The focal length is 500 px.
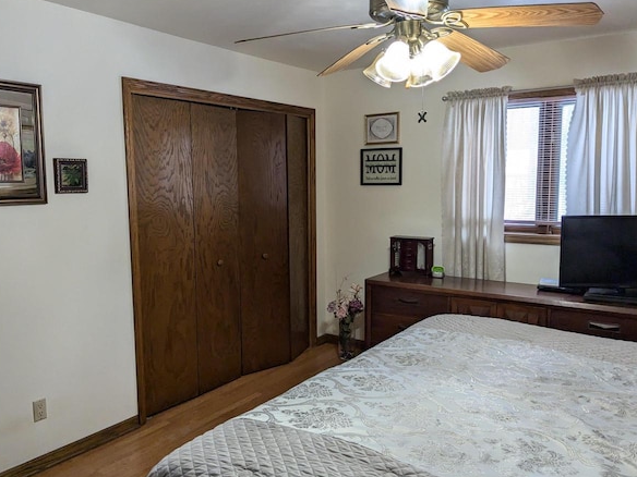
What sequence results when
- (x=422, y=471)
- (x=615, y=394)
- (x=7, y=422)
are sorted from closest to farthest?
(x=422, y=471) → (x=615, y=394) → (x=7, y=422)

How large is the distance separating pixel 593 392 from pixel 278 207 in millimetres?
2670

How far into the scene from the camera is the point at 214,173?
3.47 m

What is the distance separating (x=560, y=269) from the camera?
10.3ft

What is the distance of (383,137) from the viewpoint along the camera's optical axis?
4.09m

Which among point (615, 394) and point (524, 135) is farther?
point (524, 135)

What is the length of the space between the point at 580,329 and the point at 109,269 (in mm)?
2781

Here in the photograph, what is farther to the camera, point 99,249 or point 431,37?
point 99,249

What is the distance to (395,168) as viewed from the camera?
4.06m

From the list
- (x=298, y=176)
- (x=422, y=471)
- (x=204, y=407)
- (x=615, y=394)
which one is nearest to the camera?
(x=422, y=471)

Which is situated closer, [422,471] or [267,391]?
[422,471]

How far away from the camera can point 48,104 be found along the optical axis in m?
2.55

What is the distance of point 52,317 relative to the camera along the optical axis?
2.62 meters

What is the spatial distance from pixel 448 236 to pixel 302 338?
154 cm

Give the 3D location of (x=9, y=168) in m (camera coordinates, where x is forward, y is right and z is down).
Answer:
(2.41, -1.50, -0.34)

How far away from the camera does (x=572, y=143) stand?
3305 mm

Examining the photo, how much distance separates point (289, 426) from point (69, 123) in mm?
2035

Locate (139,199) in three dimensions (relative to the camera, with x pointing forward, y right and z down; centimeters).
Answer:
(302, -109, -24)

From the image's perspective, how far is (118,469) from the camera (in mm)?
2618

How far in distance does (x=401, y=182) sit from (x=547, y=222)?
3.70 ft

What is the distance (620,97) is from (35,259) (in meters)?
3.54

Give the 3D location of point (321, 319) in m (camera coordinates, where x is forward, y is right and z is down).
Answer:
(4.56, 0.02, 0.75)

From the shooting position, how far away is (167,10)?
2624 millimetres
